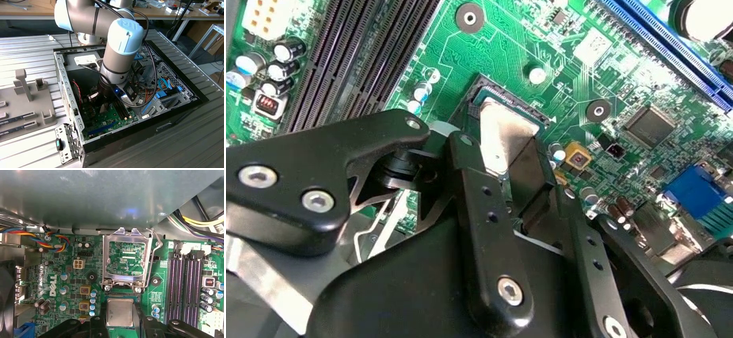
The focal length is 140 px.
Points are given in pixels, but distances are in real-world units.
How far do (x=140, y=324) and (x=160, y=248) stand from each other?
0.087 m

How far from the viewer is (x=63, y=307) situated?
15.8 cm

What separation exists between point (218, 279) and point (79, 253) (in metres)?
0.164

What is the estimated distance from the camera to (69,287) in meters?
0.165

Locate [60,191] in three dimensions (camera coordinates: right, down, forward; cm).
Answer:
(-2.5, -3.1, 6.7)

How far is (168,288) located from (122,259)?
0.061 m

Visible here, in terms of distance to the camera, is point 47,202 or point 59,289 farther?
point 59,289

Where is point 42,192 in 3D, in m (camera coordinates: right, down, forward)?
(-0.035, -0.032, 0.070)

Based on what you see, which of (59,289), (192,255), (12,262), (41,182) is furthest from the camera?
(59,289)

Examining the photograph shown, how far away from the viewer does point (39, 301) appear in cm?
15.9

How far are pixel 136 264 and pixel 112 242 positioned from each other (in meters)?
0.039

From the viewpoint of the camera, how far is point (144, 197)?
6.8 centimetres

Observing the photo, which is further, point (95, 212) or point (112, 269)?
point (112, 269)

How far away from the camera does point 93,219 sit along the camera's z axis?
0.397 ft

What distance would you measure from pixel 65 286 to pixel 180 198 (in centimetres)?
14.8

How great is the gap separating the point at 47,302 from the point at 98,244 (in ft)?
0.299

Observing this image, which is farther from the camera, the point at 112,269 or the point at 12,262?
the point at 112,269

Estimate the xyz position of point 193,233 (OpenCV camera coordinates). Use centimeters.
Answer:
(9.0, -2.5, 15.2)

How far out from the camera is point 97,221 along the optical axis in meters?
0.128

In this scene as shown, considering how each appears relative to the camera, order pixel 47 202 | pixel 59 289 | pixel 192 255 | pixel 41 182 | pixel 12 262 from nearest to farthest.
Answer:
pixel 41 182 < pixel 47 202 < pixel 12 262 < pixel 192 255 < pixel 59 289

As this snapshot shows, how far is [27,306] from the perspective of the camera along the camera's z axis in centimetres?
15.7

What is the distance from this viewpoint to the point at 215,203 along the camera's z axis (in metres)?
0.168

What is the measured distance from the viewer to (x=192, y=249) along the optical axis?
0.159m
